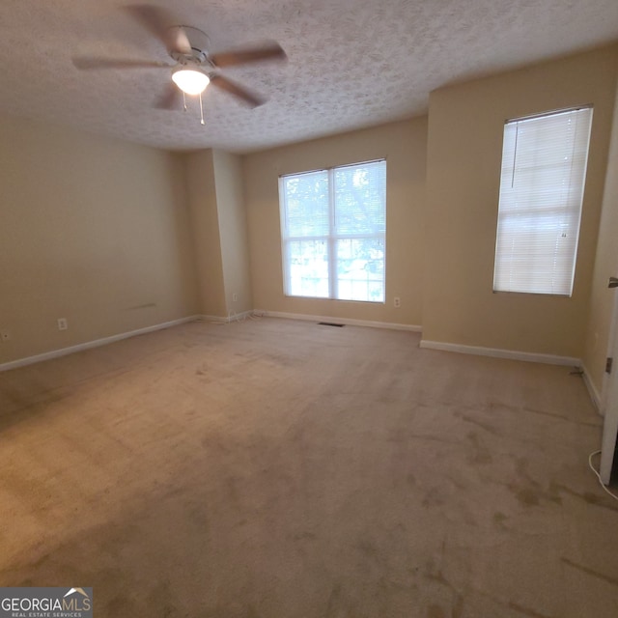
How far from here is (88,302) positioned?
13.2 ft

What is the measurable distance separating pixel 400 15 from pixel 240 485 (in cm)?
299

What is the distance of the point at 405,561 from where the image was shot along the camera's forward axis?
4.09 ft

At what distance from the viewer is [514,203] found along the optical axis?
3.00m

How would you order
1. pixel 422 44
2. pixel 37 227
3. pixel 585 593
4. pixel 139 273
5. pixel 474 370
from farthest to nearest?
pixel 139 273 > pixel 37 227 > pixel 474 370 > pixel 422 44 > pixel 585 593

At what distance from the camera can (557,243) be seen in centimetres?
289

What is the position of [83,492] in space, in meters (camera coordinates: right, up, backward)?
(-1.17, -0.96, -1.66)

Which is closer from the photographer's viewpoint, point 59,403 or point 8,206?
point 59,403

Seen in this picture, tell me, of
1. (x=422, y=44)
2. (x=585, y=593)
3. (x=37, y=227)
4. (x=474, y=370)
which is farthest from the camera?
(x=37, y=227)

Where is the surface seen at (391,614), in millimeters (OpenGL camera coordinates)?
(277, -1025, -1068)

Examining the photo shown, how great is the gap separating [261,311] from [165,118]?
3078mm

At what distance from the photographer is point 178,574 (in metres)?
1.22

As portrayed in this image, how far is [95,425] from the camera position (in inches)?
90.0

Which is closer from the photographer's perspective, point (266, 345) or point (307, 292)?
point (266, 345)

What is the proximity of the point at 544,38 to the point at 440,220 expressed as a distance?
1.50 metres

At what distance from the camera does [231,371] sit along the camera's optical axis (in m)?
3.16

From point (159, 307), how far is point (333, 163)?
10.9ft

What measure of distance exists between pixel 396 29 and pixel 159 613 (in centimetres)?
335

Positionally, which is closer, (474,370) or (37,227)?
(474,370)

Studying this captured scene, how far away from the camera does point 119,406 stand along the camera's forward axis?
2.56 meters

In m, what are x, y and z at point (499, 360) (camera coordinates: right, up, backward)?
(1.90, -0.51, -3.17)

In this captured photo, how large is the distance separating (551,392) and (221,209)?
462cm

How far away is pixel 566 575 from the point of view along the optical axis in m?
1.18
